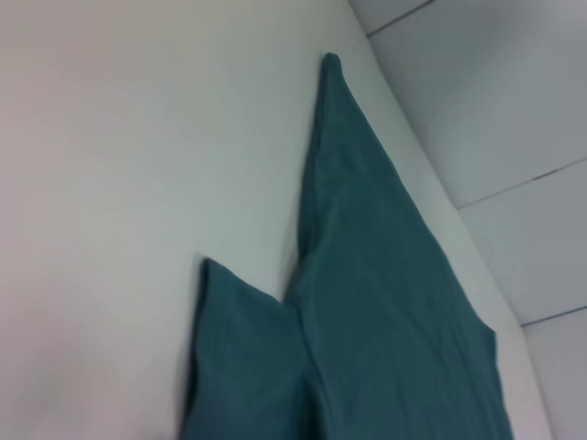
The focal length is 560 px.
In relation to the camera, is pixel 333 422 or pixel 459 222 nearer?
pixel 333 422

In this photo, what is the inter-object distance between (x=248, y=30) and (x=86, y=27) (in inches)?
8.68

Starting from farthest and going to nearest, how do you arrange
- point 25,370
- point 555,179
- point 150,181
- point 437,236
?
point 555,179 → point 437,236 → point 150,181 → point 25,370

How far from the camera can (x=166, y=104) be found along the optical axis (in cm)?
31.4

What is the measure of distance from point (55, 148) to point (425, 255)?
22.22 inches

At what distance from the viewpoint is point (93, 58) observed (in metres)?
0.271

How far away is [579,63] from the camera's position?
91.3 cm

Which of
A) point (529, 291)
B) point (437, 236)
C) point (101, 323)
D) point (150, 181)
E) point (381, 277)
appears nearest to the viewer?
point (101, 323)

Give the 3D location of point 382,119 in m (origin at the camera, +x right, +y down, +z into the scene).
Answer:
(0.138, -0.153, 0.817)

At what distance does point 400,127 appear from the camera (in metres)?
0.914

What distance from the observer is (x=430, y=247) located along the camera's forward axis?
2.486ft

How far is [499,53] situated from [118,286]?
86.1 centimetres

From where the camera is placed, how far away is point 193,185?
30.6 centimetres

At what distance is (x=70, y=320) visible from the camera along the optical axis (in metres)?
0.201

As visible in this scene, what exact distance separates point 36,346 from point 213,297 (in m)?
0.106

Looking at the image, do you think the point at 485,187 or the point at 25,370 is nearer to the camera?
the point at 25,370

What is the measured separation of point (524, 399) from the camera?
96.3 cm

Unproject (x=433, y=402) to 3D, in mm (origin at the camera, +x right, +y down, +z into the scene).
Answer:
(136, 167, 523)

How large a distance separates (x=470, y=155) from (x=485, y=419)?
1.710 feet

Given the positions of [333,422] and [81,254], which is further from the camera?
[333,422]

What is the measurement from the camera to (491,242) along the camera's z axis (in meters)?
1.146

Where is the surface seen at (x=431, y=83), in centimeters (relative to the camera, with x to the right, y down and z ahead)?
(24.7, -24.0, 96.1)

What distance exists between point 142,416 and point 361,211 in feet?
1.242
